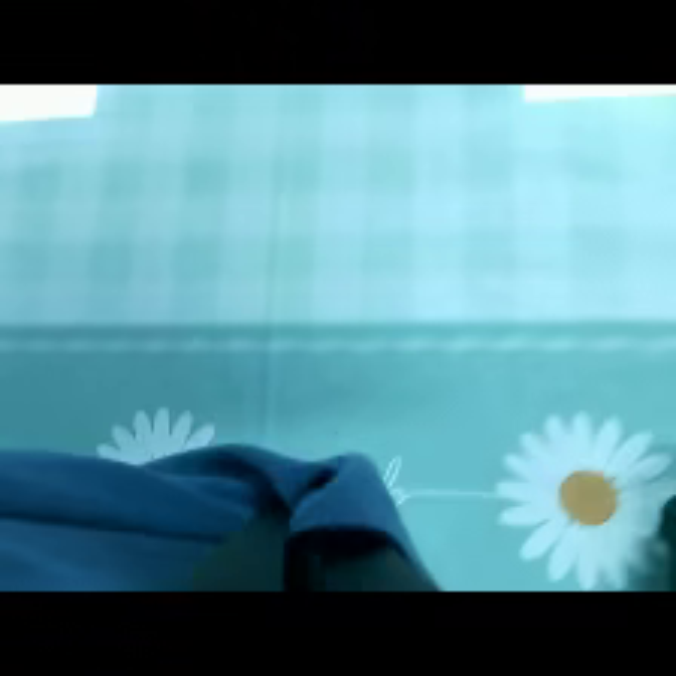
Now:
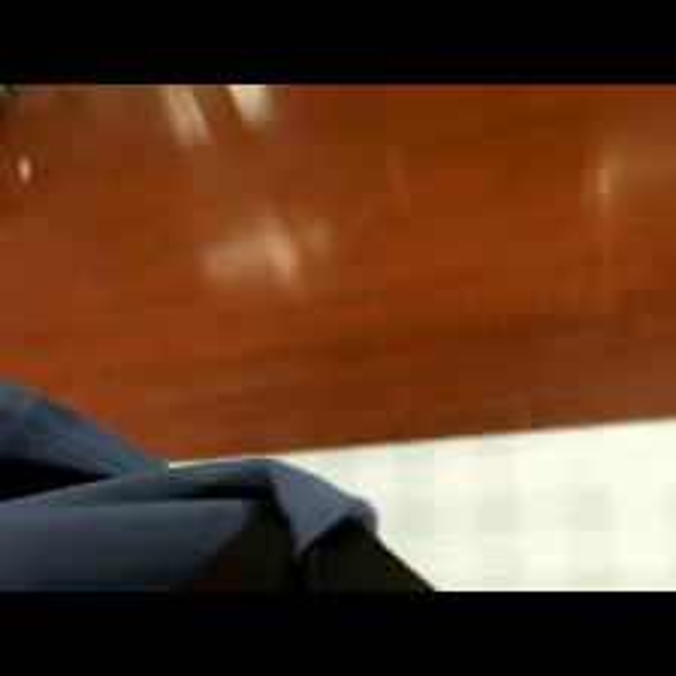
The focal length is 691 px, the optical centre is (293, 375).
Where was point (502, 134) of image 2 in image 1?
out of view
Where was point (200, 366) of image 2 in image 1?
out of view
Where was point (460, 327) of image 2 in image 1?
out of view
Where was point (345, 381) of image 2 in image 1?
out of view
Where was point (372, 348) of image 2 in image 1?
out of view
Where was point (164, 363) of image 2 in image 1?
out of view
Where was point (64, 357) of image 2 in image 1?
out of view
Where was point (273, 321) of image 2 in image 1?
out of view
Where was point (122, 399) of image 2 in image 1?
out of view
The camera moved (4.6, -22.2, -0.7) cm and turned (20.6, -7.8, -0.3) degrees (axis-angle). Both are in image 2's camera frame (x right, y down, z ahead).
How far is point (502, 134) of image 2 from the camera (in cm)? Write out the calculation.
Match in image 1: out of view, so can't triangulate
Depth by eye ≈ 146.7 cm
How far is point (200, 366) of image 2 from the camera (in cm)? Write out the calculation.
Match in image 1: out of view, so can't triangulate
Depth by eye ≈ 148.3 cm
